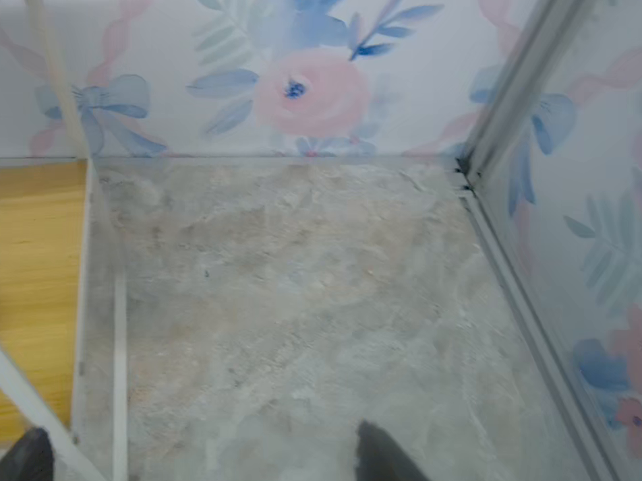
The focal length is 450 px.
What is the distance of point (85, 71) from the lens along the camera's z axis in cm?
47.6

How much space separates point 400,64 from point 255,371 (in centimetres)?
37.1

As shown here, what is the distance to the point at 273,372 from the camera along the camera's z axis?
0.44 m

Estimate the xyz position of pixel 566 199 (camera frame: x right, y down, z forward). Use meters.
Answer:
(0.250, -0.045, 0.563)

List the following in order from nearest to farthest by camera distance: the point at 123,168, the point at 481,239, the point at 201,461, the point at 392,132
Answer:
the point at 201,461 → the point at 123,168 → the point at 481,239 → the point at 392,132

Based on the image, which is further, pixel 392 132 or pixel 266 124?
pixel 392 132

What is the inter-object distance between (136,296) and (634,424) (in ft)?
1.54

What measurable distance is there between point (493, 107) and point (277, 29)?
0.29 meters

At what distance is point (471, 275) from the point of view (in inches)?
21.69

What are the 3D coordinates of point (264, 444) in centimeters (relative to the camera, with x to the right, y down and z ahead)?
(-5.2, 16.2, 40.4)

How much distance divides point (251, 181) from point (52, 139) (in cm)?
27.4

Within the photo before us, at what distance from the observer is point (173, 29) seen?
18.30 inches

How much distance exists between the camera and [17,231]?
282 mm

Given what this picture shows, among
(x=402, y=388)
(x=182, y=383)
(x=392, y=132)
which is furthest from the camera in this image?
(x=392, y=132)

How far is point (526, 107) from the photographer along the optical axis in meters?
0.60

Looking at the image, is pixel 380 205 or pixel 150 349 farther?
pixel 380 205

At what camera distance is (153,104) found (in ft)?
1.74

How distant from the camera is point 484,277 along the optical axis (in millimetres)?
553

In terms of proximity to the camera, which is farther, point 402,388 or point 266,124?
point 266,124

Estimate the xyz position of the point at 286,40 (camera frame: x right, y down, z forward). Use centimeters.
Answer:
(-4.0, -21.4, 50.6)

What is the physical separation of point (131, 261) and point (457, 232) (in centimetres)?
37.7

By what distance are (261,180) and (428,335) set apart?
0.25 m

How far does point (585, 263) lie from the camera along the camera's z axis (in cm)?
54.5
